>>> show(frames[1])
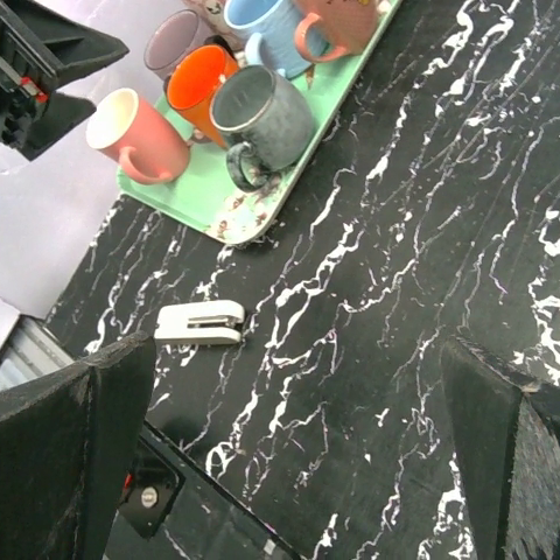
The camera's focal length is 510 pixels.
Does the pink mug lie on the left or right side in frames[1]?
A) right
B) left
B
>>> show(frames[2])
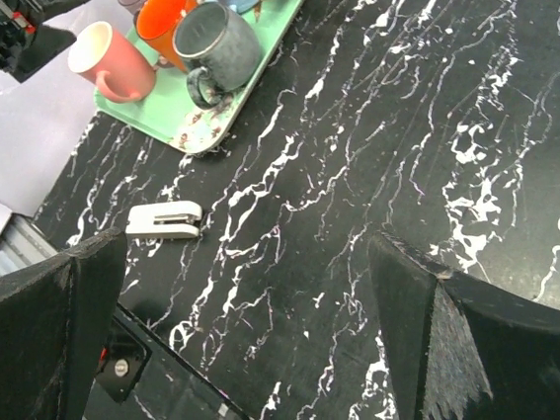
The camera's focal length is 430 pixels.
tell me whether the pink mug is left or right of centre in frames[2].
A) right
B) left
B
